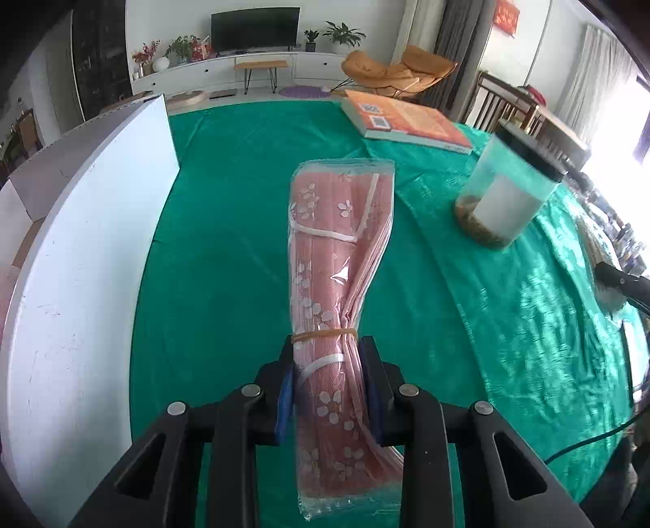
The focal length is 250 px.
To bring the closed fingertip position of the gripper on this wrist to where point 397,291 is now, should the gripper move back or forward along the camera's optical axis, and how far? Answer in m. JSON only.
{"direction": "forward", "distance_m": 0.046}

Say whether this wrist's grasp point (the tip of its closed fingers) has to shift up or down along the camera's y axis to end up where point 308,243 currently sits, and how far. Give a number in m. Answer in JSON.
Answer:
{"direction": "up", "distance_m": 0.052}

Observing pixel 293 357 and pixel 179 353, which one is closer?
pixel 293 357

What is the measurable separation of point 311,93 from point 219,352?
2.38 m

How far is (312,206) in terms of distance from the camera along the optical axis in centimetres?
12.2

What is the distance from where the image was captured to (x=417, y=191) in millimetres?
249

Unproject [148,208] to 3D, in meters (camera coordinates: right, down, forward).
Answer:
(-0.141, -0.057, 0.155)

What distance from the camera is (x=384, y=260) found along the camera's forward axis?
19.0 cm

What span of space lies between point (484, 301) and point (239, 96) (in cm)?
241.2

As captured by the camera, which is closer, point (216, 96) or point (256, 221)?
point (256, 221)

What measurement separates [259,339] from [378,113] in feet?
1.17

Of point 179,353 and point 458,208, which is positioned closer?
point 179,353

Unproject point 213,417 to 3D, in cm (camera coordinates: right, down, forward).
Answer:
(-3.7, 4.5, 6.8)

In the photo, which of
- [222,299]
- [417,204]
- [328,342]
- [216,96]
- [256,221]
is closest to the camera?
[328,342]

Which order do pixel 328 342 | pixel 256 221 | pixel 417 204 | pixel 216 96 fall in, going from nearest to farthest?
pixel 328 342, pixel 256 221, pixel 417 204, pixel 216 96

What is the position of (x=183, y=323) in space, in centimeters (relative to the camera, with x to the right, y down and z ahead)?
(-9.2, 2.8, 14.1)

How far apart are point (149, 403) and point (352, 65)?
86.10 inches

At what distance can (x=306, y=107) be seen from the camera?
348 mm

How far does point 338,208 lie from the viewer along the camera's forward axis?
0.12 metres

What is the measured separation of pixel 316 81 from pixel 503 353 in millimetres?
2772

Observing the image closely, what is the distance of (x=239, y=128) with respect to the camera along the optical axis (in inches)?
10.97

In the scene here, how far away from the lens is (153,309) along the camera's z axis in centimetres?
14.1

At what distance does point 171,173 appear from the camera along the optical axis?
0.636 ft

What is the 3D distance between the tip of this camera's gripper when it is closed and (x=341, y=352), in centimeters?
3.4

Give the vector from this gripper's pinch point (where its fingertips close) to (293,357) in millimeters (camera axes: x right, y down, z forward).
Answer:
(-14, -3, -30)

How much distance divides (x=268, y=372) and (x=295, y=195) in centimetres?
8.8

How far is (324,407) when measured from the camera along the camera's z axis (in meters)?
0.09
